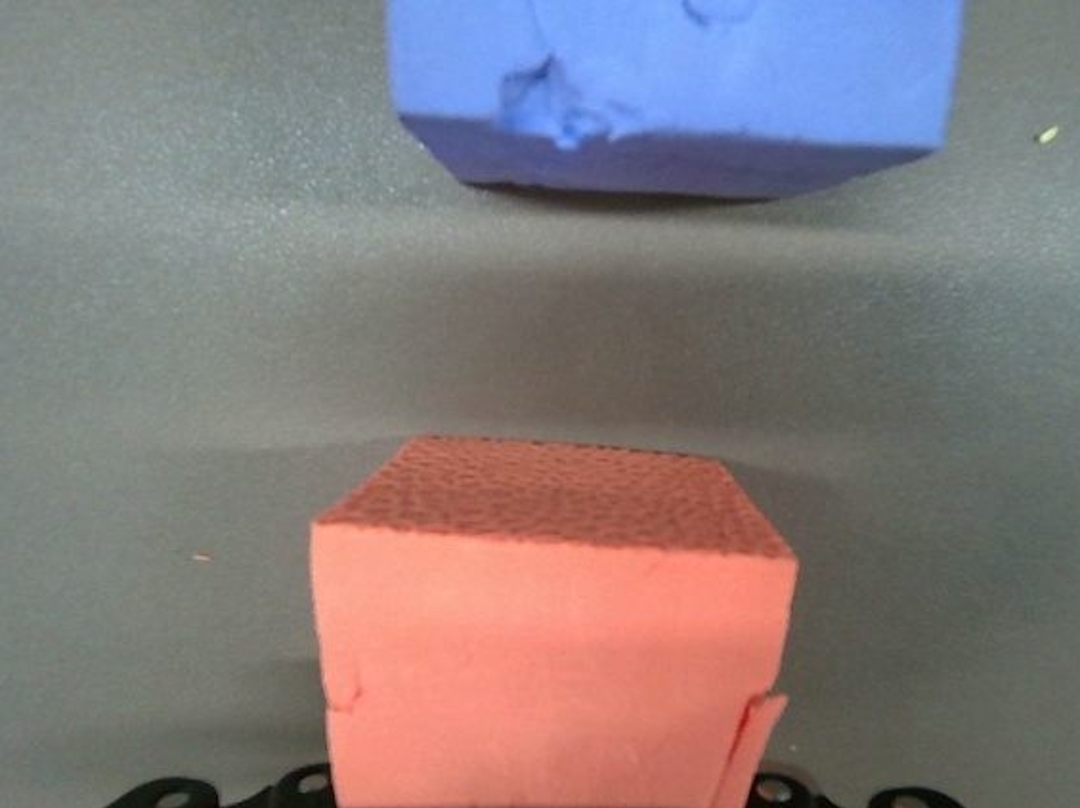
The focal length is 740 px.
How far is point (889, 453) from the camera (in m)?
0.154
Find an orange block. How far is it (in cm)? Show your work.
Location: (551, 621)
Opposite edges: (323, 673), (772, 682)
Apparent size = sqrt((772 - 323)^2 + (682 - 673)^2) = 449 px
True size: about 5.9 cm
Distance = focal length * true size / apparent size = 740 * 5.9 / 449 = 9.7 cm
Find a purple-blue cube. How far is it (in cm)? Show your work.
Location: (662, 96)
Opposite edges: (396, 99), (950, 99)
Apparent size = 950 - 396 = 554 px
True size: about 6.2 cm
Distance = focal length * true size / apparent size = 740 * 6.2 / 554 = 8.3 cm
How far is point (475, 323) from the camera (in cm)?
14.2
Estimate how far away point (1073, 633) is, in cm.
16.7
